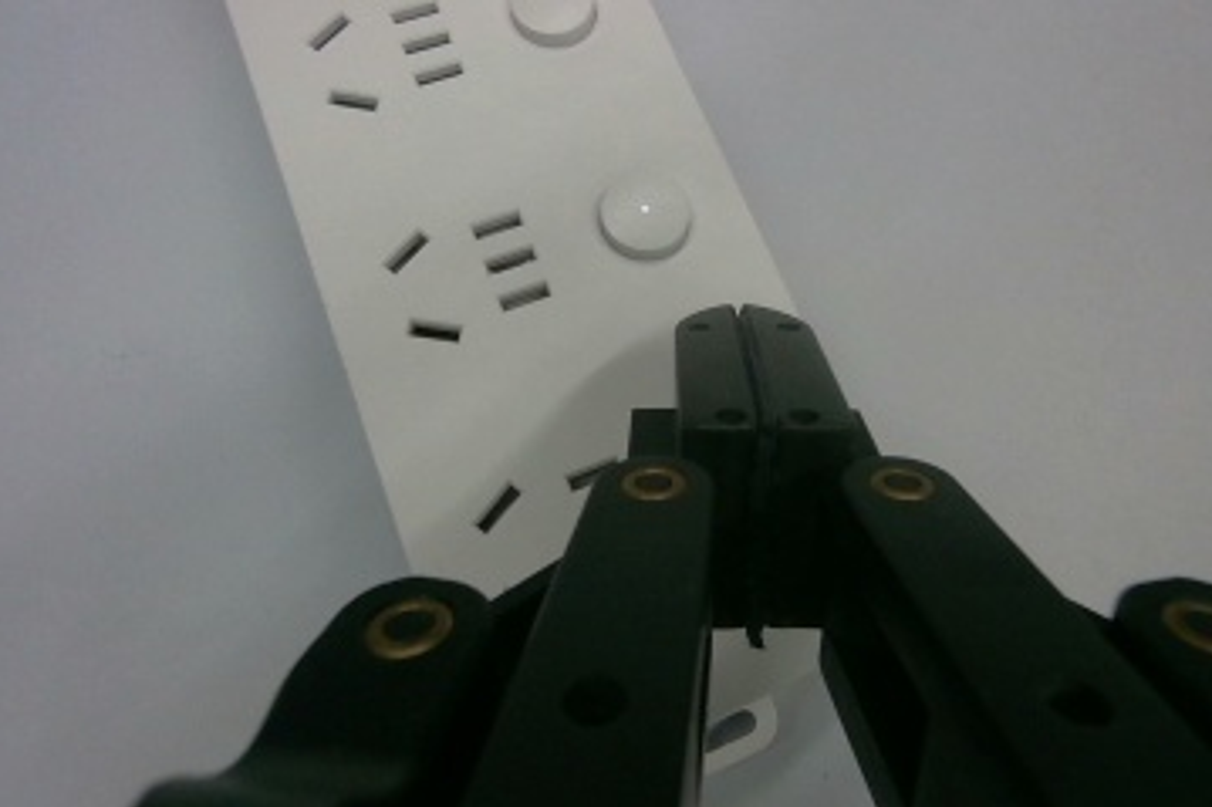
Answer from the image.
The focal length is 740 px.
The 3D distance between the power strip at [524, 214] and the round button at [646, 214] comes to two centimetres.
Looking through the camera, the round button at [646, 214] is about twelve centimetres away.
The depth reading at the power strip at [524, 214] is twelve centimetres.
